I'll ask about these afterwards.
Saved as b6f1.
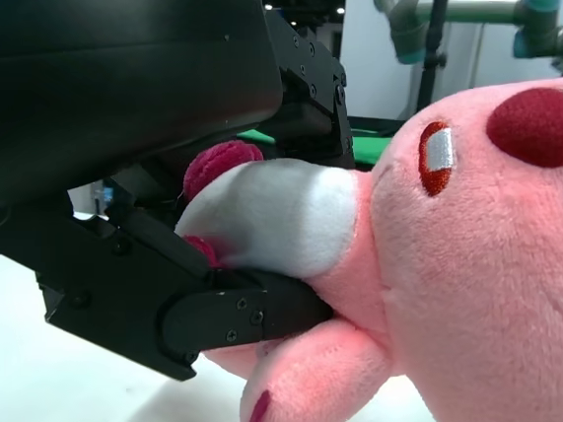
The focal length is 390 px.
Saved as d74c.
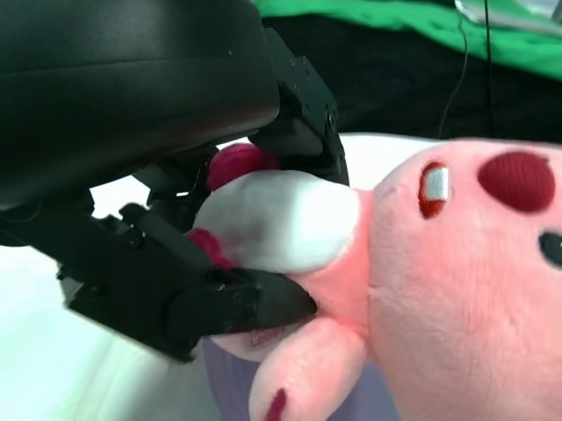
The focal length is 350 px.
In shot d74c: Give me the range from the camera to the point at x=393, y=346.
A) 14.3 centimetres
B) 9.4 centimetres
B
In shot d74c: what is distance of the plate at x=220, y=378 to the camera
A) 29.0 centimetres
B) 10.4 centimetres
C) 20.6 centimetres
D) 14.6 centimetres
C
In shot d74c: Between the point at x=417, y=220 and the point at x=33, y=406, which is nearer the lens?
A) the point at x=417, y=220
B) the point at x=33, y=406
A
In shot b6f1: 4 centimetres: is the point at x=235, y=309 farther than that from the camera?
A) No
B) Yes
B
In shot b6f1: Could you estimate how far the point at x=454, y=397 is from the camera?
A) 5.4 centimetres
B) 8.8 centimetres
B
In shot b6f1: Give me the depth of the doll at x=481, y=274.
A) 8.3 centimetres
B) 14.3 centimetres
A
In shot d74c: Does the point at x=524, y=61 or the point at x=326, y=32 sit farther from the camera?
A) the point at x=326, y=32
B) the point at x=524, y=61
A
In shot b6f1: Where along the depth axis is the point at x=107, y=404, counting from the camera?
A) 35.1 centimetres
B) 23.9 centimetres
B
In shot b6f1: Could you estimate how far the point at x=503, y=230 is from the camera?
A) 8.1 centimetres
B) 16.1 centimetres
A
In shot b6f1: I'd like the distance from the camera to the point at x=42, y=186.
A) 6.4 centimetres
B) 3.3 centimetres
A
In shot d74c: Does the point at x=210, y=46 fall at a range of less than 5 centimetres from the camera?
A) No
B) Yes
A
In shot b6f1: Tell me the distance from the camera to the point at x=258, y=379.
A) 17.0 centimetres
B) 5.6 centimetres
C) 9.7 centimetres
C
